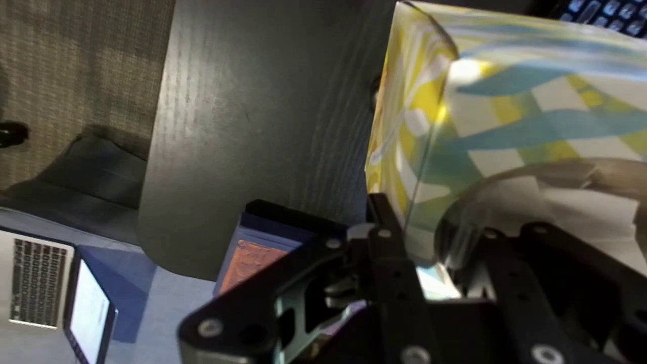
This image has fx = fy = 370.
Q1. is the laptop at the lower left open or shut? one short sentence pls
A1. The laptop is open.

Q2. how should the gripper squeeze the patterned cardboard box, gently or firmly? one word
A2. Gently

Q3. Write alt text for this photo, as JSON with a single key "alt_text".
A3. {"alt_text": "Wrist camera view of a black gripper next to a patterned yellow, teal and white box on a dark table, with a laptop at lower left"}

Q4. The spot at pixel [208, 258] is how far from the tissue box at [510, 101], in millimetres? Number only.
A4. 534

